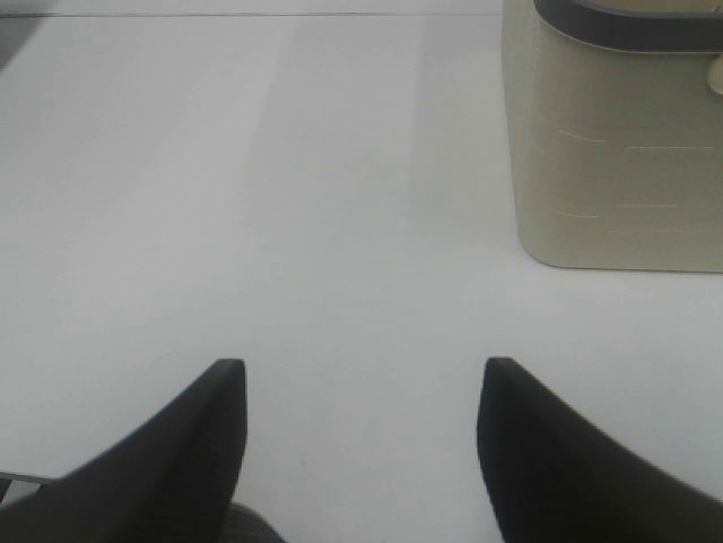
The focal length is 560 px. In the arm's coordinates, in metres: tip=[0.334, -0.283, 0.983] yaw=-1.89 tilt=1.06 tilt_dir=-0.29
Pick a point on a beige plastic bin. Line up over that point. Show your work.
Beige plastic bin: pixel (616, 136)
Going straight down, the gripper lands: below the picture
Error right in the picture ≈ 0.142 m
Error up in the picture ≈ 0.201 m
Picture right, in the arm's axes = (cos(yaw), sin(yaw)) = (cos(-1.89), sin(-1.89)) = (-0.314, -0.949)
Picture up, in the arm's axes = (-sin(yaw), cos(yaw)) = (0.949, -0.314)
Move = error right * picture right + error up * picture up = 0.142 * (-0.314, -0.949) + 0.201 * (0.949, -0.314) = (0.146, -0.198) m
Target = tip + move = (0.334, -0.283) + (0.146, -0.198) = (0.480, -0.481) m
Distance to move = sqrt(0.146^2 + (-0.198)^2) = 0.246 m
Lined up before moving (within 0.02 m)? 0.246 >= 0.02, so no
